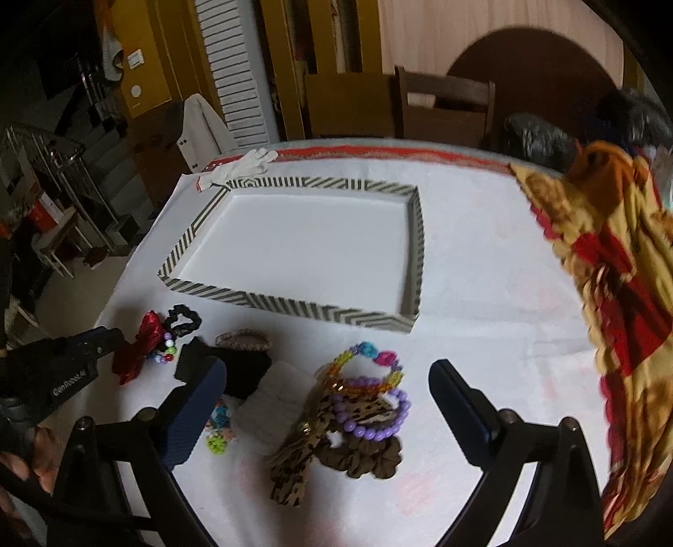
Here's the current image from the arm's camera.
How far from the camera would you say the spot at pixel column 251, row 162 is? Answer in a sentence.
The camera depth at the spot at pixel column 251, row 162 is 51.9 cm.

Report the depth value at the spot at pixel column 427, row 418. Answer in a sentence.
Measured from the camera, the spot at pixel column 427, row 418 is 20.5 cm away.

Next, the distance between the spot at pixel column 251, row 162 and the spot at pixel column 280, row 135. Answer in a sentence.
The distance of the spot at pixel column 251, row 162 from the spot at pixel column 280, row 135 is about 79.0 cm.

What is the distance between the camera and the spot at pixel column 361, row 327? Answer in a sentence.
Relative to the camera, the spot at pixel column 361, row 327 sits at a depth of 26.9 cm.

